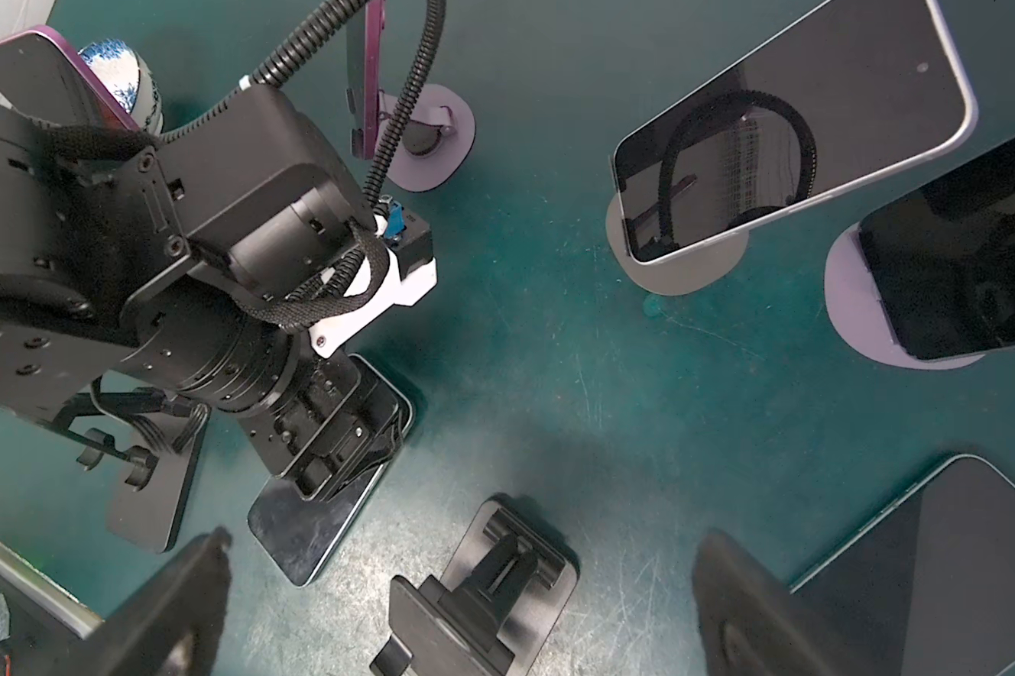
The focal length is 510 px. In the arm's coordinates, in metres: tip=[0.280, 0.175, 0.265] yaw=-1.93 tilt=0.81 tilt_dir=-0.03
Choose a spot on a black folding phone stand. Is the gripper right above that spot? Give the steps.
Black folding phone stand: pixel (471, 633)
Spot straight below the gripper: (584, 479)
Error right in the picture ≈ -0.041 m
Error up in the picture ≈ -0.054 m
Picture right, in the arm's axes = (cos(yaw), sin(yaw)) = (cos(-1.93), sin(-1.93)) = (-0.352, -0.936)
Picture up, in the arm's axes = (-sin(yaw), cos(yaw)) = (0.936, -0.352)
Move = error right * picture right + error up * picture up = -0.041 * (-0.352, -0.936) + (-0.054) * (0.936, -0.352) = (-0.036, 0.057) m
Goal = tip + move = (0.280, 0.175) + (-0.036, 0.057) = (0.244, 0.232) m
Length of the move = sqrt((-0.036)^2 + 0.057^2) = 0.067 m
Lined up (within 0.02 m)? 0.067 >= 0.02, so no
